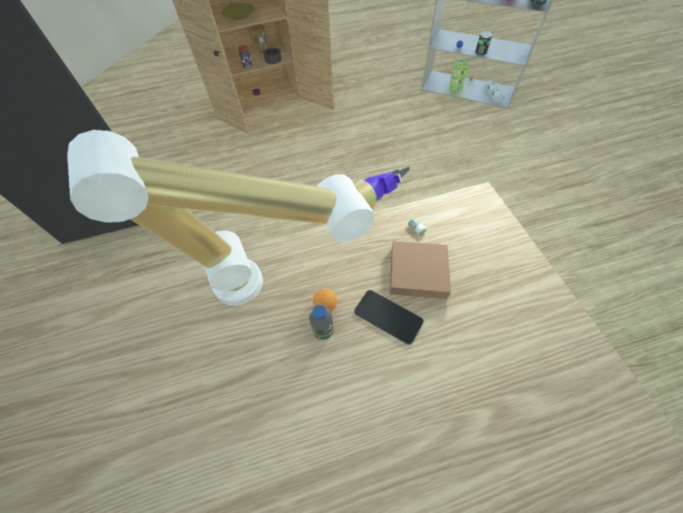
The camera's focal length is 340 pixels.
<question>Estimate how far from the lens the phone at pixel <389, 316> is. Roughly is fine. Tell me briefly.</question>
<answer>The depth is 84 centimetres.</answer>
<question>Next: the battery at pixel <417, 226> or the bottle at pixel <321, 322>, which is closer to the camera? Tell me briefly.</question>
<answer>The bottle, it seems.</answer>
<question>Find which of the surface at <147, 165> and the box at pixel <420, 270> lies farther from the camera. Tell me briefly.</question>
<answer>The box at pixel <420, 270>, it's more distant.</answer>
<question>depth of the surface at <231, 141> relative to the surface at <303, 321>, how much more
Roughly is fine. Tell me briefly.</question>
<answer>139 centimetres, approximately.</answer>
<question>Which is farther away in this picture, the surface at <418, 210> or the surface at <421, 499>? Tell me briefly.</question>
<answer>The farther one is the surface at <418, 210>.</answer>
